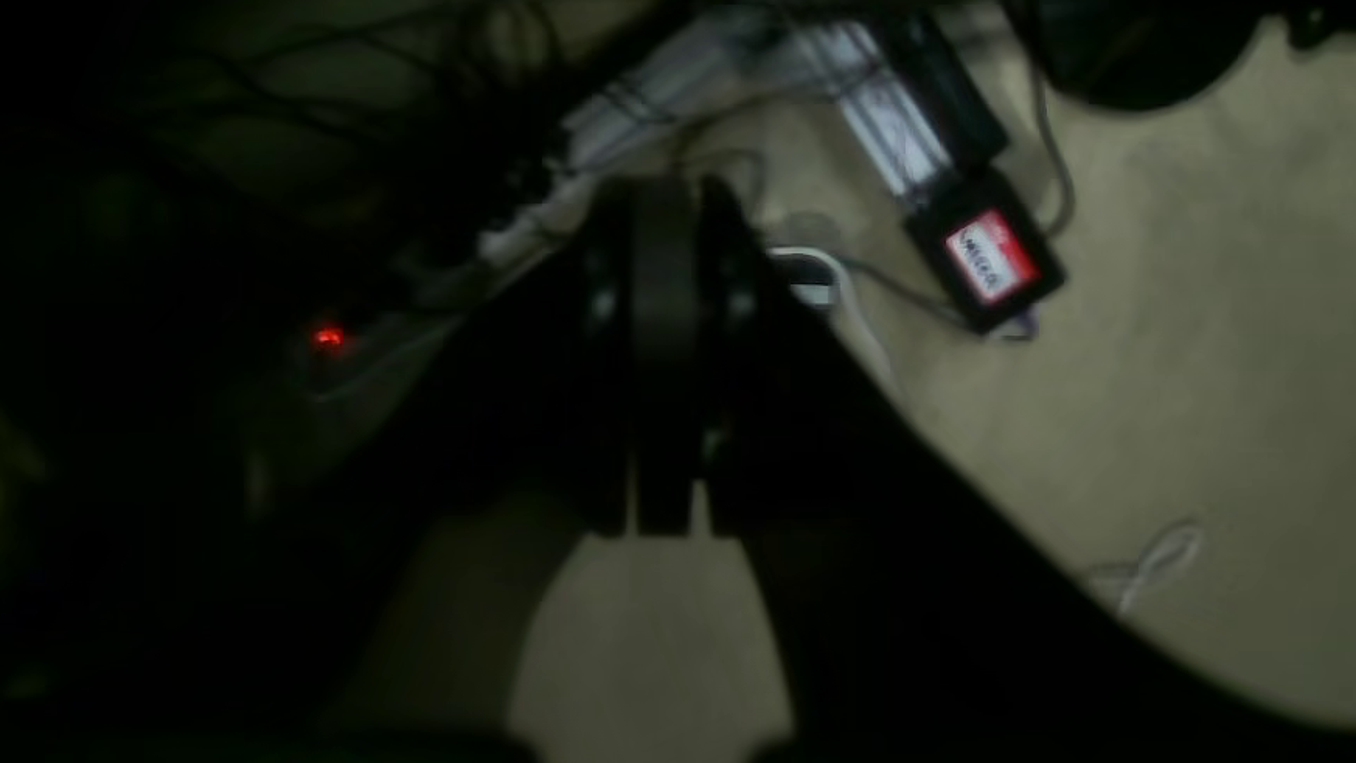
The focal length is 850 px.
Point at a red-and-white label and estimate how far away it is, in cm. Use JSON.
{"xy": [983, 244], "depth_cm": 72.6}
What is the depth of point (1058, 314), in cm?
84.8
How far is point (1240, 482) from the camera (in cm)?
89.4
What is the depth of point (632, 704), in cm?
90.7
